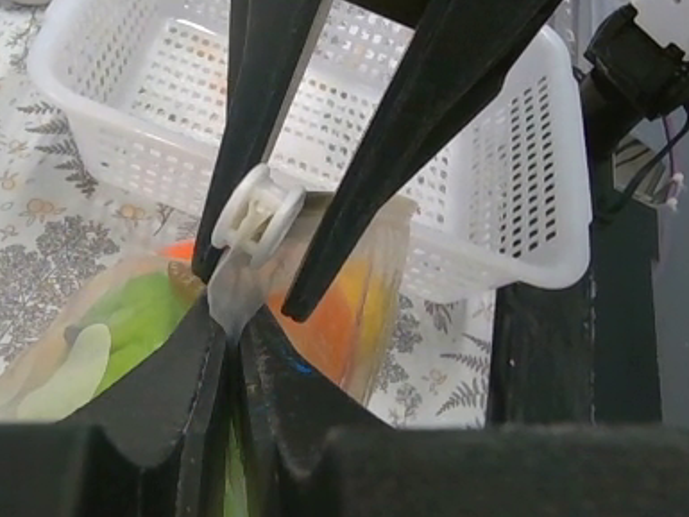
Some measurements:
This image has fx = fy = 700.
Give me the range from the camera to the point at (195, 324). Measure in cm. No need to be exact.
12
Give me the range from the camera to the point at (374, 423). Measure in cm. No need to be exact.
8
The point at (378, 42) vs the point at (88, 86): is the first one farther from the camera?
yep
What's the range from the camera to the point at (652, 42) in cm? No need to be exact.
57
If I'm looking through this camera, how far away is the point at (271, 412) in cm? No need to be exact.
8
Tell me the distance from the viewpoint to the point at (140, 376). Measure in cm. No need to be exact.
9
